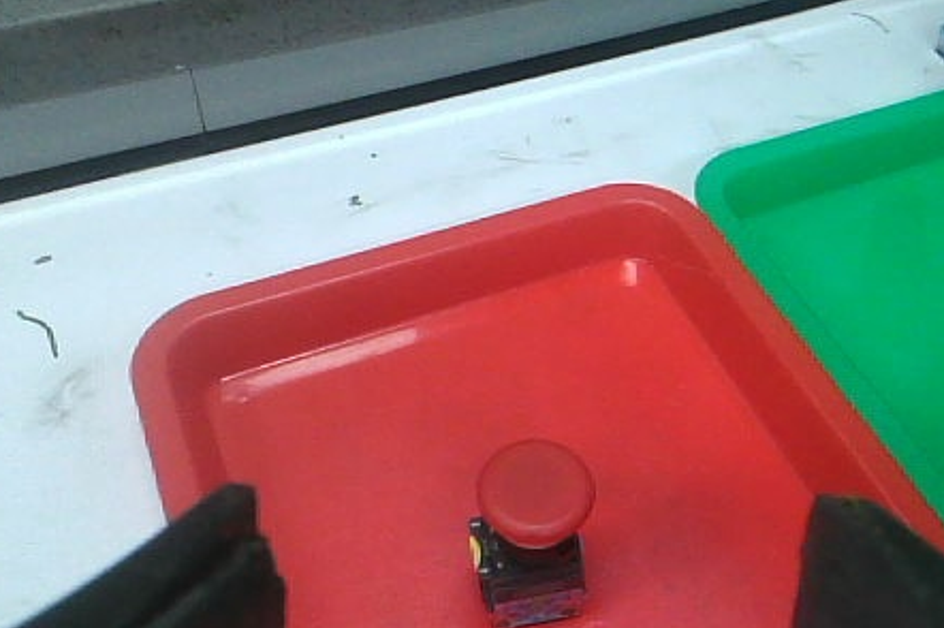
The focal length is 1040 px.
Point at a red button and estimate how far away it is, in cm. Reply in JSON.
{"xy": [535, 490], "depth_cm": 33.7}
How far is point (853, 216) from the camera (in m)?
0.542
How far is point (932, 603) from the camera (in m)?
0.087
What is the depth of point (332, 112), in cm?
57.3
